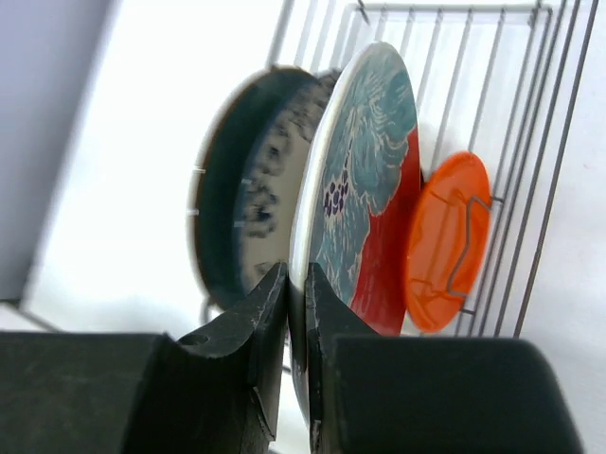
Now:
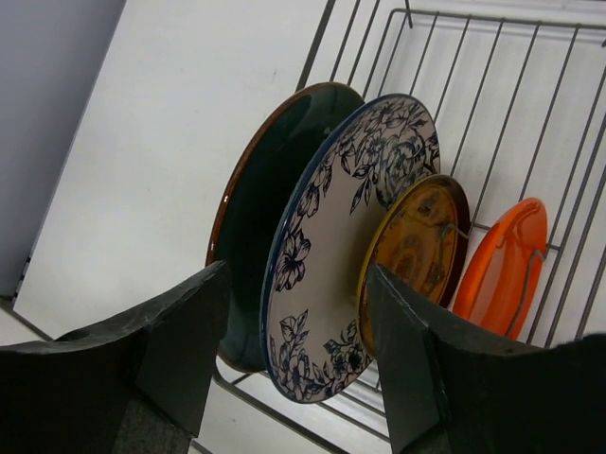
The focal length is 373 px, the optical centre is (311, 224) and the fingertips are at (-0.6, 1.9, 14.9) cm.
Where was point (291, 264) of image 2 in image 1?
[261, 215]
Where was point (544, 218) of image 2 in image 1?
[483, 172]
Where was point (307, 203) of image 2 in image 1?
[269, 163]
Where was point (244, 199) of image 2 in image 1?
[218, 168]
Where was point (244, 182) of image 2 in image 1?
[217, 154]
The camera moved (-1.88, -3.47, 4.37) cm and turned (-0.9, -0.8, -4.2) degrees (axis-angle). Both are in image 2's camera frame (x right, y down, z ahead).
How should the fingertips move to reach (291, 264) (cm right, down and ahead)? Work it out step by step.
In image 1: (261, 215)
Lens distortion: small
Corrected for the turn = (261, 215) rotated by (0.9, 0.8, 4.2) degrees = (267, 206)
Parallax in y = 206 − 264 = -58 px
Pixels from centre = 206 − 224 = -18 px
Depth = (focal length × move down − pixels from centre × move ahead) ÷ parallax = (373 × (-3.47) − (-18) × 4.37) ÷ (-58) = (-1294.31 − (-78.66)) ÷ (-58) = -1215.65 ÷ (-58) = 21.0 cm
Right of the camera = (x − centre x) × depth ÷ focal length = (291 − 311) × 21.0 ÷ 373 = -1.1 cm
Down from the camera = (y − centre y) × depth ÷ focal length = (264 − 224) × 21.0 ÷ 373 = 2.3 cm
Offset = (right, down, depth) − fingertips = (-1.1, 2.3, 21.0) − (-0.6, 1.9, 14.9) = (-0.5, 0.4, 6.1) cm
Between the fingers? no
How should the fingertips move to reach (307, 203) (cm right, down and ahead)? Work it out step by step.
In image 1: (269, 163)
Lens distortion: small
Corrected for the turn = (269, 163) rotated by (0.9, 0.8, 4.2) degrees = (279, 154)
Parallax in y = 154 − 203 = -49 px
Pixels from centre = 154 − 224 = -70 px
Depth = (focal length × move down − pixels from centre × move ahead) ÷ parallax = (373 × (-3.47) − (-70) × 4.37) ÷ (-49) = (-1294.31 − (-305.9)) ÷ (-49) = -988.41 ÷ (-49) = 20.2 cm
Right of the camera = (x − centre x) × depth ÷ focal length = (307 − 311) × 20.2 ÷ 373 = -0.2 cm
Down from the camera = (y − centre y) × depth ÷ focal length = (203 − 224) × 20.2 ÷ 373 = -1.1 cm
Offset = (right, down, depth) − fingertips = (-0.2, -1.1, 20.2) − (-0.6, 1.9, 14.9) = (0.4, -3.0, 5.3) cm
Between the fingers? no
